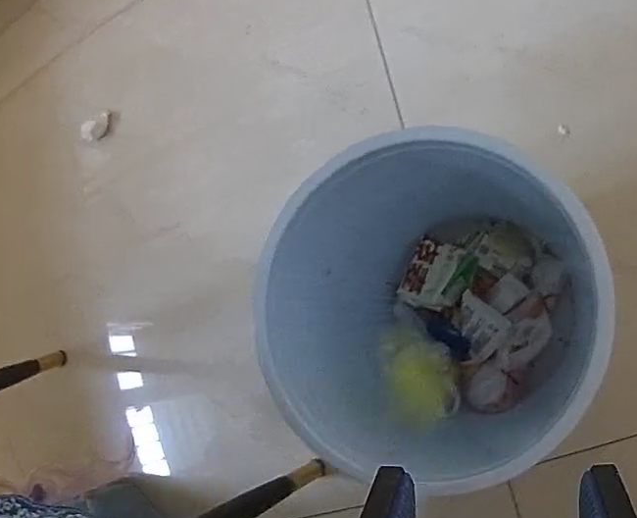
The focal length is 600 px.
**How much distance separates the camera from point (174,368), in cm? Number only.**
76.1

**Let me know the depth of point (397,91). (Unit: cm) Number only.**
66.8

**Determine whether point (598,326) is positioned farther from the camera than point (273,142). Return a boolean.**
false

**How far is point (106,235) from where the picture was taken, in cm? Number only.**
82.7

**Which is closest to the camera between point (583,341) and point (347,120)?**
point (583,341)

**Estimate how far point (583,341) lies from point (397,91) in the physical scene. (Unit: cm) Number only.**
37.0

